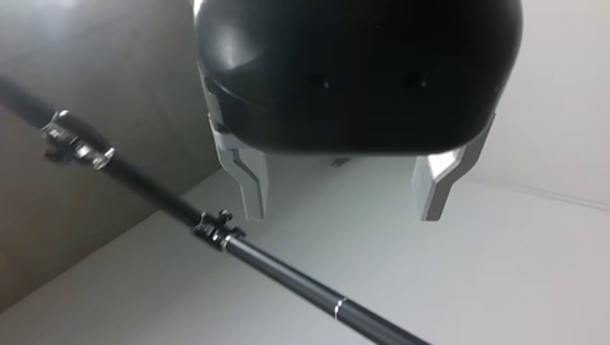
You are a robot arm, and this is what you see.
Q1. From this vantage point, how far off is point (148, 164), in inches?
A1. 85.1 inches

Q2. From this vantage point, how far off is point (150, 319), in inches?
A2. 62.3 inches

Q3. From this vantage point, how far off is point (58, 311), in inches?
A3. 70.6 inches

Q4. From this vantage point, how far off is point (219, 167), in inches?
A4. 96.2 inches

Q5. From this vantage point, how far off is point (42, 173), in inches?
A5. 72.3 inches

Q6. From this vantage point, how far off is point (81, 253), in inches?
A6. 80.8 inches

